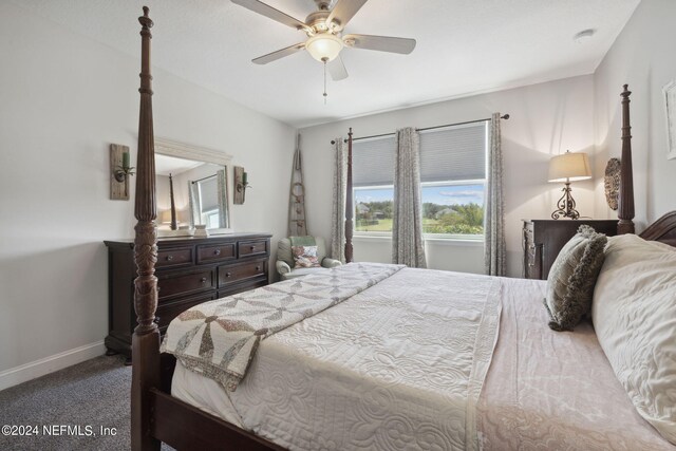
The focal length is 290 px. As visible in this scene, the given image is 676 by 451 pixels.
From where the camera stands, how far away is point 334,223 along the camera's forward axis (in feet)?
14.3

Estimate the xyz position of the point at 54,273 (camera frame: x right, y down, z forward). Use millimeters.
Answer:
(-2198, 368, 2232)

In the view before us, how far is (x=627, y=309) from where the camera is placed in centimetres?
86

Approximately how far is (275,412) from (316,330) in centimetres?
31

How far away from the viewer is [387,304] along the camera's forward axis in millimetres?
1508

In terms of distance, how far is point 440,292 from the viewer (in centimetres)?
174

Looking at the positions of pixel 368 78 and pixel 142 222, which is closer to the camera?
pixel 142 222

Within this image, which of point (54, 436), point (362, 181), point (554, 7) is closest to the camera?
point (54, 436)

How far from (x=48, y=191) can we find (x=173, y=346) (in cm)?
197

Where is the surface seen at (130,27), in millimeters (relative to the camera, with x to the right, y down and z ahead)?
(-1659, -1579, 2303)

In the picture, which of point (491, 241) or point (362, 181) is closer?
point (491, 241)

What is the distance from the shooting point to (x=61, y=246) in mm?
2260

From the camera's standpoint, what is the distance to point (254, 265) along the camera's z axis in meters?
3.37

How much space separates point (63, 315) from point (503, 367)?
3036mm

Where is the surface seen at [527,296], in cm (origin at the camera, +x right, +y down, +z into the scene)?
(106, 40, 161)

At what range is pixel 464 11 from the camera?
6.88ft

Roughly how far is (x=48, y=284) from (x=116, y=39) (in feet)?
6.80

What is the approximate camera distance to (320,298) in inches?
60.1

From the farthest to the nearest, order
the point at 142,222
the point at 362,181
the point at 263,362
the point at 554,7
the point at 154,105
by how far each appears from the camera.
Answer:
the point at 362,181 → the point at 154,105 → the point at 554,7 → the point at 142,222 → the point at 263,362

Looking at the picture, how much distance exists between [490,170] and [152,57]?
3.72 meters

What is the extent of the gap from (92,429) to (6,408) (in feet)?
2.26

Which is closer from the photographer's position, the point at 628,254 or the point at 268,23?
the point at 628,254

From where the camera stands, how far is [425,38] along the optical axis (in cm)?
242
